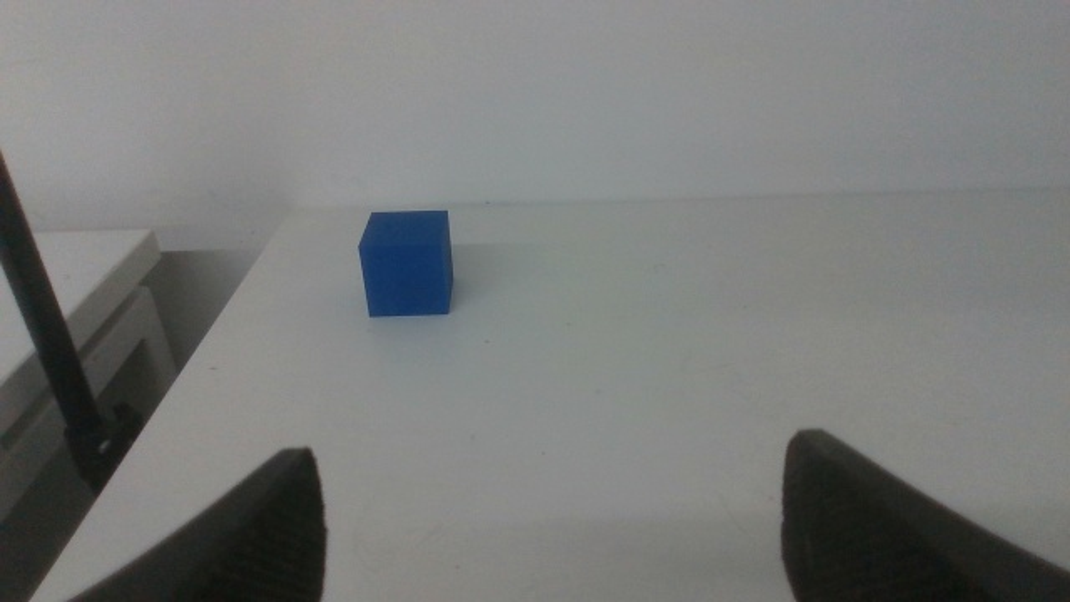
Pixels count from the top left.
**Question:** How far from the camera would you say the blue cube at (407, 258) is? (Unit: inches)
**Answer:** Roughly 18.4 in.

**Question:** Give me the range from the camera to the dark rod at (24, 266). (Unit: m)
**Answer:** Close to 0.420 m.

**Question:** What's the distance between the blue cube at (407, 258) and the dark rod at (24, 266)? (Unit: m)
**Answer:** Around 0.209 m.

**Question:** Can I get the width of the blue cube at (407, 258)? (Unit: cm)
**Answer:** Somewhere near 5.5 cm.

